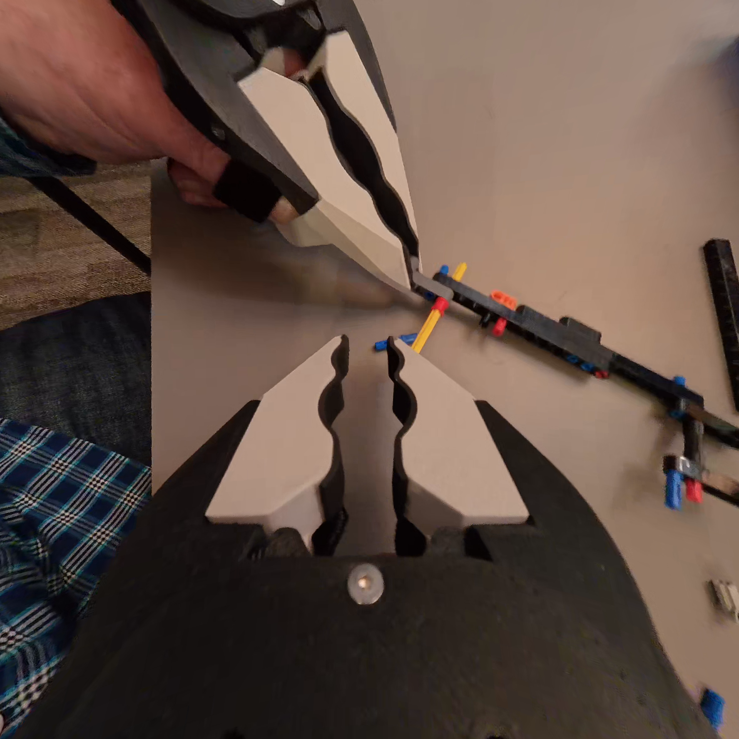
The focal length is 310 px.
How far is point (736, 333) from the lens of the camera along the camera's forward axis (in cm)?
16.8

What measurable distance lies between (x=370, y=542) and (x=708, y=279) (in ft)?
0.80

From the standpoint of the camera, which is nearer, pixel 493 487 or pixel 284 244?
pixel 493 487

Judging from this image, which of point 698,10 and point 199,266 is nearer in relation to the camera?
point 199,266

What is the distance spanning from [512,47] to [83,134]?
28.6cm

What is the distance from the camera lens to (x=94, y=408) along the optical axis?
0.19 metres

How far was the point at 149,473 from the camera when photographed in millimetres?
187

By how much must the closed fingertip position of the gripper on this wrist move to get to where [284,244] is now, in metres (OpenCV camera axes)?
(-0.053, -0.062, 0.038)

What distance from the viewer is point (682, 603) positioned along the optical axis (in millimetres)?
141

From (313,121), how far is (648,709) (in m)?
0.16

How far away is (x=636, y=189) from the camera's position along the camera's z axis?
0.20m

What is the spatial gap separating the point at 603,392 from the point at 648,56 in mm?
262

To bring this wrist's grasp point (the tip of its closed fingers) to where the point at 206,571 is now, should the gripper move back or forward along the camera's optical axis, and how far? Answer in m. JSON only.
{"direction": "back", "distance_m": 0.098}

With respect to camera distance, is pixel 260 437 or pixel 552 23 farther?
pixel 552 23

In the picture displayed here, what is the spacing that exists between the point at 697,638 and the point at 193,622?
212mm

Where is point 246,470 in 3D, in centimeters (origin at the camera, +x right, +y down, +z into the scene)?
(-2.9, 2.4, 7.2)

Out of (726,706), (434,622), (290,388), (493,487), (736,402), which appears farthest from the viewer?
(736,402)

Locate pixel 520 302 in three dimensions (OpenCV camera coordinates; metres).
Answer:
(0.087, -0.039, 0.180)

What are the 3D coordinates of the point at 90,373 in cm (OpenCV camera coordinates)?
(-17.3, 0.3, 19.3)

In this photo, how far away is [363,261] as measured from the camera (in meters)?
0.14

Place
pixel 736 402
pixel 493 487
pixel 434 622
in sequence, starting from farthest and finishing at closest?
pixel 736 402
pixel 493 487
pixel 434 622

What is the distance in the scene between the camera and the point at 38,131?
0.449ft

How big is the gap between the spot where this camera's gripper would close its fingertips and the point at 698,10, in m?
0.37

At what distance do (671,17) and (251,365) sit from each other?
0.41m

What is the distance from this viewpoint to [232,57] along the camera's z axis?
97mm

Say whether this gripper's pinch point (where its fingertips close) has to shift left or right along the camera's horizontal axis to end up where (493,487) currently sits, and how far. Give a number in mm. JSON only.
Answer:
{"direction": "right", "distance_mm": 27}

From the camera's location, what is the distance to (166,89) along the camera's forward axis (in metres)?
0.10
